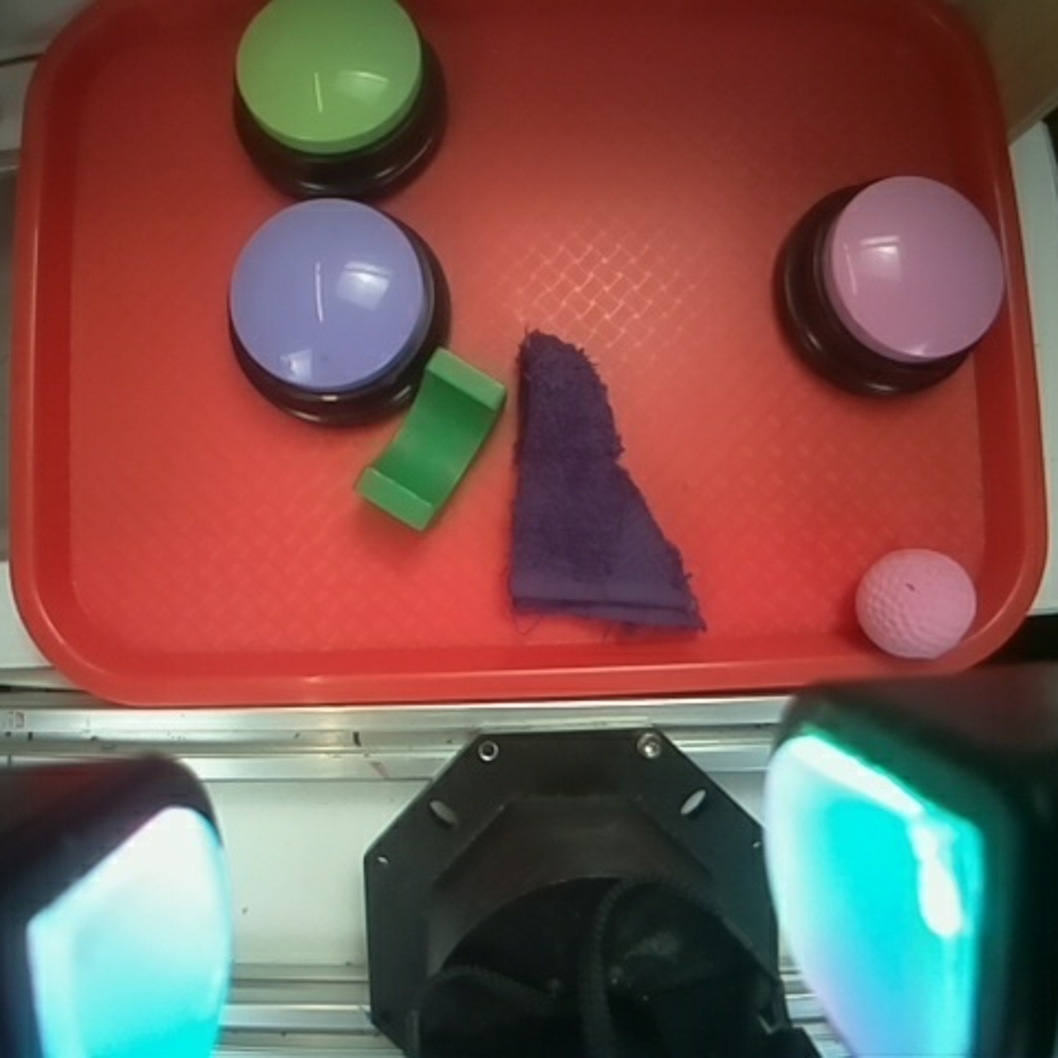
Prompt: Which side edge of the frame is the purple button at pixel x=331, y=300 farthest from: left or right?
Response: right

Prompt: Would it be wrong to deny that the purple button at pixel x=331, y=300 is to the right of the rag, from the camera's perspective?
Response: no

